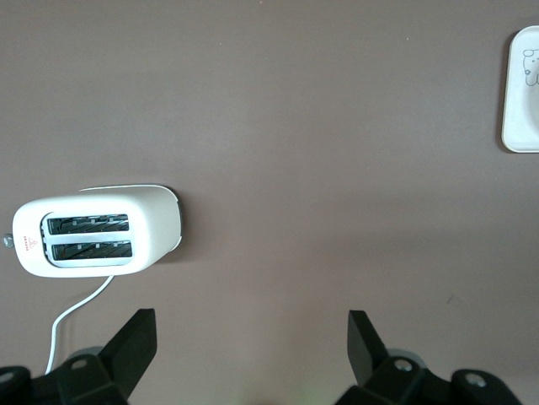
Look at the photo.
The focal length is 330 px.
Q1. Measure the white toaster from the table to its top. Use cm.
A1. Roughly 15.9cm.

